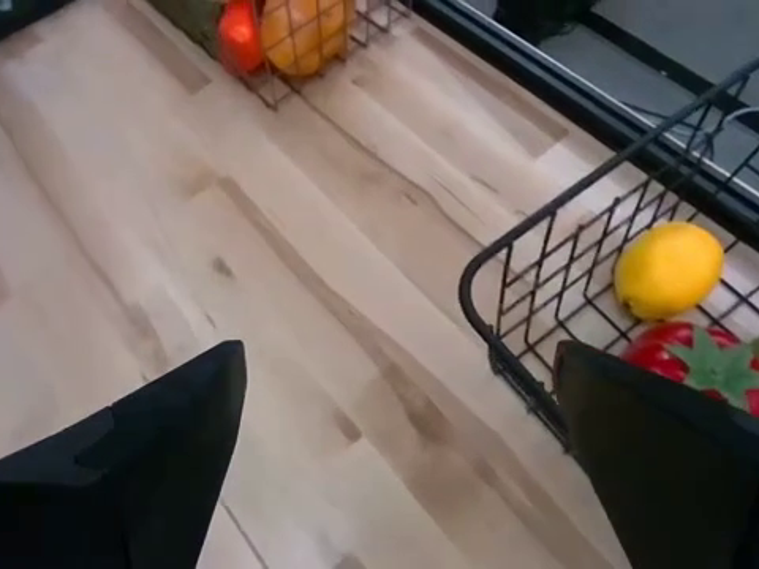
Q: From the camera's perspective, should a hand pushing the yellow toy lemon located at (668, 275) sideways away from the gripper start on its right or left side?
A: left
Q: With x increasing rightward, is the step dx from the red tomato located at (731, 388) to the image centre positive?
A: no
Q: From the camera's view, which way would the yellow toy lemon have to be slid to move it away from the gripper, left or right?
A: right
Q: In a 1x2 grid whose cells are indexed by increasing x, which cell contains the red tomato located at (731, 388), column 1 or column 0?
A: column 1
